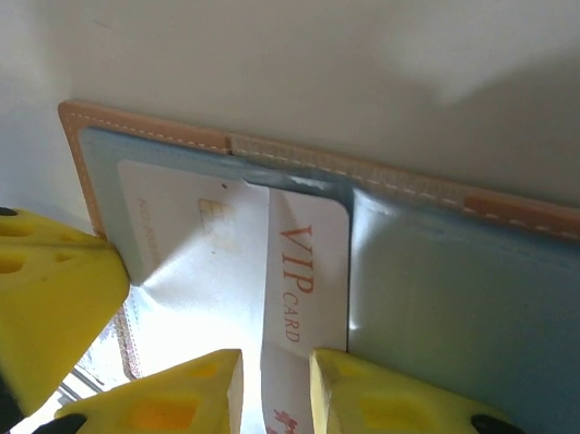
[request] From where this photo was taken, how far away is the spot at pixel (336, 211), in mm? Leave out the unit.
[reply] 75
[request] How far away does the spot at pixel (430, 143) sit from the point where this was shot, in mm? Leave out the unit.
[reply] 64
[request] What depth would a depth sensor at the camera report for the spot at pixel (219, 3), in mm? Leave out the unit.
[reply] 72
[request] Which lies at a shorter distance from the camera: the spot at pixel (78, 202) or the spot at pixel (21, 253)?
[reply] spot at pixel (21, 253)
